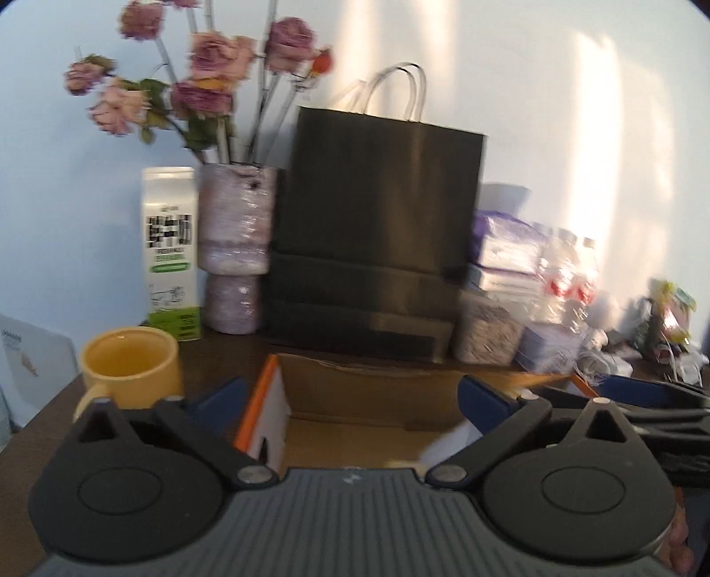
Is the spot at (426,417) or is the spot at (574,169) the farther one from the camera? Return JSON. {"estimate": "spot at (574,169)"}
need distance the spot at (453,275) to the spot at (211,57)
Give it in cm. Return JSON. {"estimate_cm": 40.1}
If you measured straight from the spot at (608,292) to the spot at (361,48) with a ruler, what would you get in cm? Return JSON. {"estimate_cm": 64.9}
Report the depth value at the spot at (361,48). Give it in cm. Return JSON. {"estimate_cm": 43.5}
